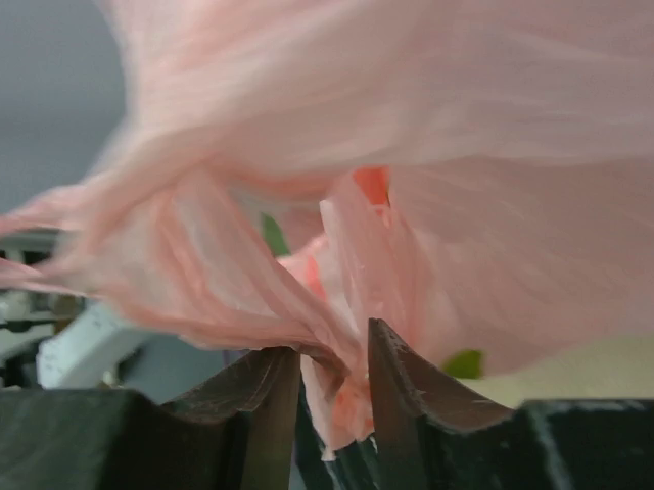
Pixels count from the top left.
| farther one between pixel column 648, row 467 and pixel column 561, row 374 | Pixel column 561, row 374 |
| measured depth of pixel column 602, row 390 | 25 cm |
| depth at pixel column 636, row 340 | 24 cm |
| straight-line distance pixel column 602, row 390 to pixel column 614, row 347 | 3 cm |
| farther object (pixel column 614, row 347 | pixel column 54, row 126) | Pixel column 54, row 126 |
